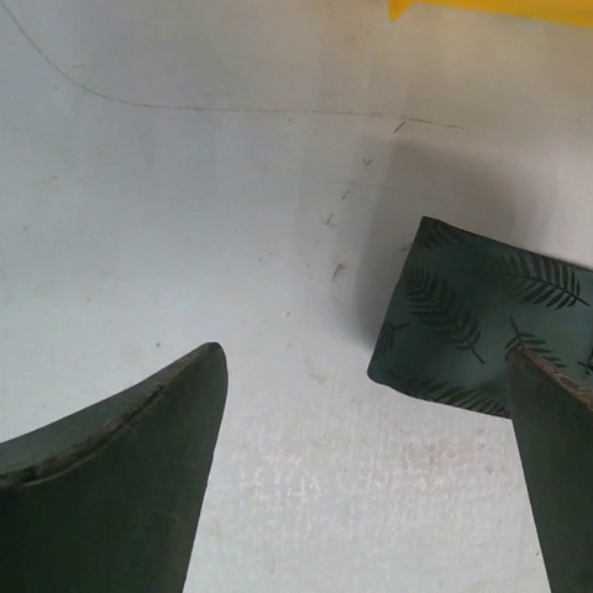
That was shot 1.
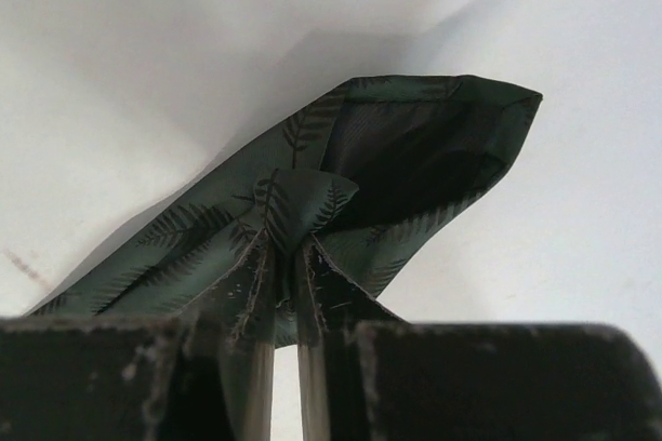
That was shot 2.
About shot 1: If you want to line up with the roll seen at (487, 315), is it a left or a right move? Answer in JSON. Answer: {"estimate": "right"}
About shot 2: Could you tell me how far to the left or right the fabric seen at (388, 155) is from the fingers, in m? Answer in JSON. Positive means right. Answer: {"right_m": 0.032}
